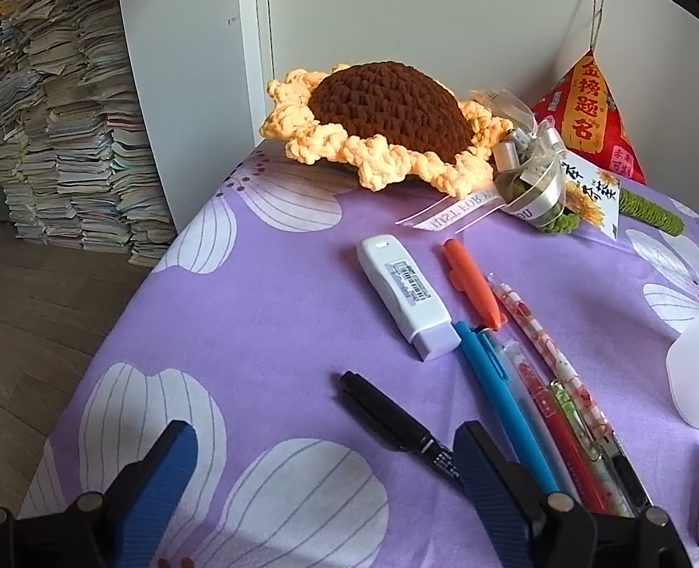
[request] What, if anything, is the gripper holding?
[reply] The gripper is not holding anything.
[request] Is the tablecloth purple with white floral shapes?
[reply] Yes, it is.
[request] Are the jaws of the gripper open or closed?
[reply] The gripper is open.
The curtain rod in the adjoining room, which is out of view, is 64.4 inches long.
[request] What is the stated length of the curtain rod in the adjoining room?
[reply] 64.4 inches
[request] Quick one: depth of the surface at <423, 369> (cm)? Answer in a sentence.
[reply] The surface at <423, 369> sits about 16.8 centimetres away.
